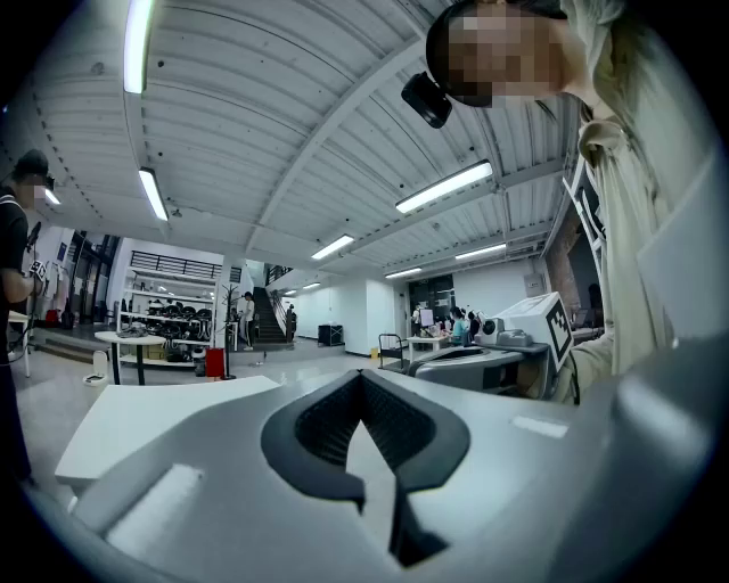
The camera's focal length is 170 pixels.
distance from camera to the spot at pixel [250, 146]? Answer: around 133.9 cm
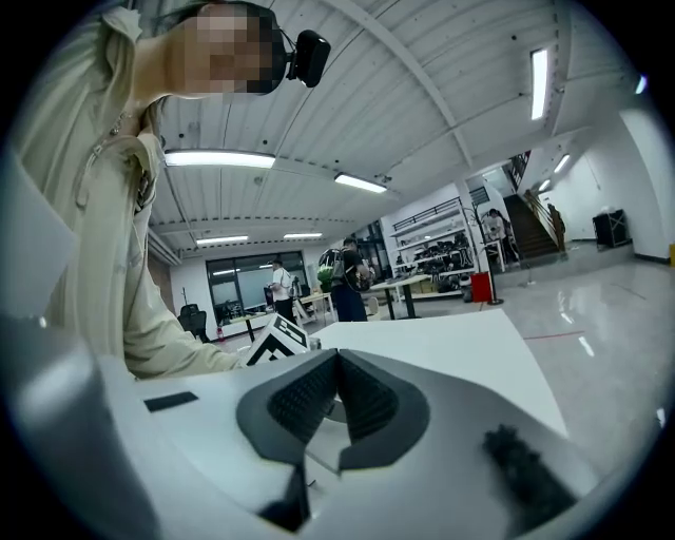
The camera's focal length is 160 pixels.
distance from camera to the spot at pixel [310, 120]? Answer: around 145.0 cm
